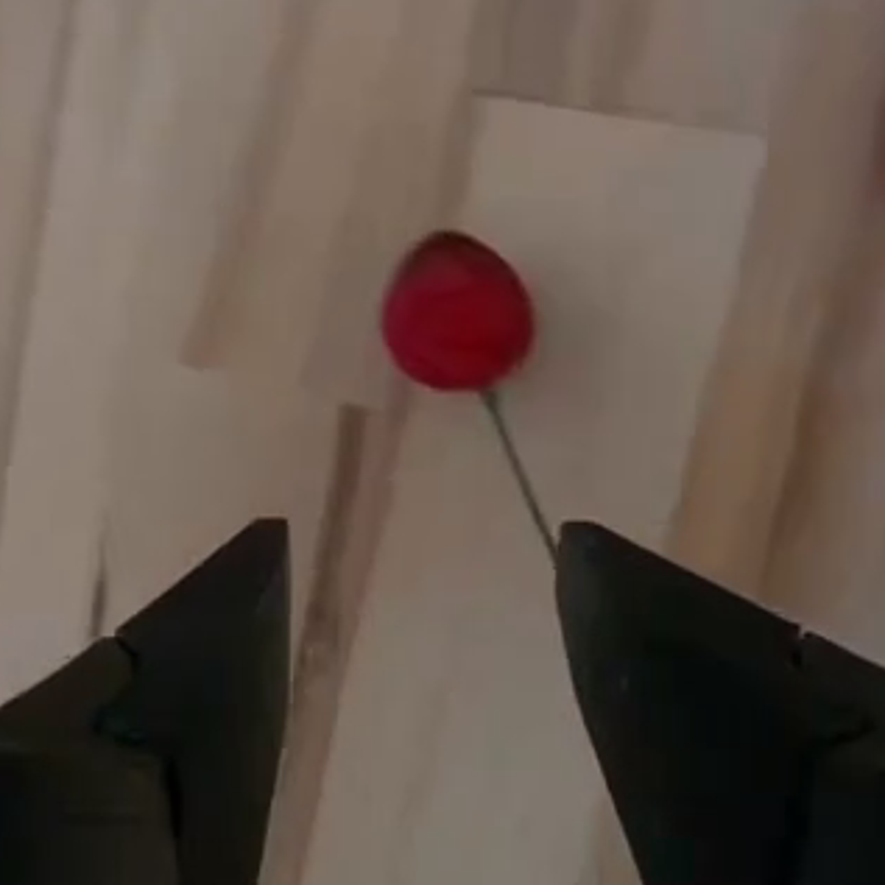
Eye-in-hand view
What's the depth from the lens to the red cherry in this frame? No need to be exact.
About 13 centimeters from the camera.
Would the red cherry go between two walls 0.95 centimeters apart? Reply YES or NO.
NO
